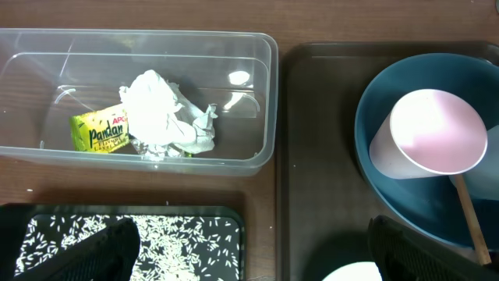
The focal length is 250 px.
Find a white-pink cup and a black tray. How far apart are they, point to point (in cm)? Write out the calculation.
White-pink cup: pixel (429, 144), depth ≈ 23.0 cm
Black tray: pixel (328, 203), depth ≈ 28.0 cm
Offset across the image ≈ 10.2 cm
Depth offset = 28.0 - 23.0 = 5.0 cm
Distance = √(offset across the image² + depth offset²) = √(10.2² + 5.0²) = 11.4 cm
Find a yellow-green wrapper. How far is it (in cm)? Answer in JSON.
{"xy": [99, 127], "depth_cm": 30.8}
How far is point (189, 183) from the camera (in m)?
0.30
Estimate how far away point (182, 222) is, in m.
0.28
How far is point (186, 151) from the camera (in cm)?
28.7
